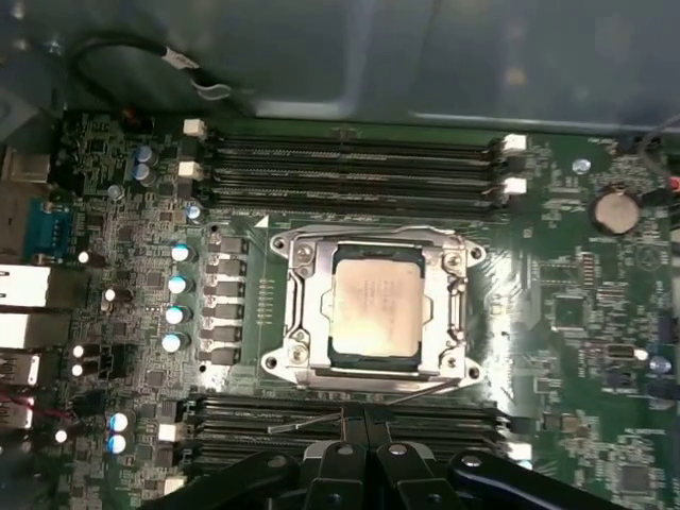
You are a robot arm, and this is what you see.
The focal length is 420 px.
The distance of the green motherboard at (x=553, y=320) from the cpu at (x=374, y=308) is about 8.7cm.
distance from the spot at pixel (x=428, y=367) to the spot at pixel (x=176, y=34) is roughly 17.1cm
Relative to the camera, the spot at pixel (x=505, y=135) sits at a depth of 21.1cm.
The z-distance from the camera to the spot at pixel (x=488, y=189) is 20.2cm.
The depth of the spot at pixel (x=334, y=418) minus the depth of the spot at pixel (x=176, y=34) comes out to 3.2cm.
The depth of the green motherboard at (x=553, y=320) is 20.0cm.
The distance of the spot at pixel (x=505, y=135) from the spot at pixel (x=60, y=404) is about 25.0cm.
